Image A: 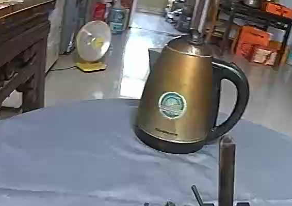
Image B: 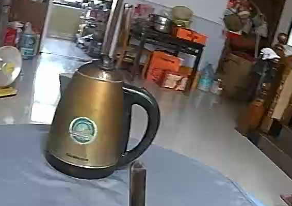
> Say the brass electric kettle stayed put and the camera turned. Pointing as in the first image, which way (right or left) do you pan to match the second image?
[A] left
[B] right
[B] right
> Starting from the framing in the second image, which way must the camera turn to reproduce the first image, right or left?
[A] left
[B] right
[A] left
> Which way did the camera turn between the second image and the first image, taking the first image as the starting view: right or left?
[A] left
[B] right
[B] right
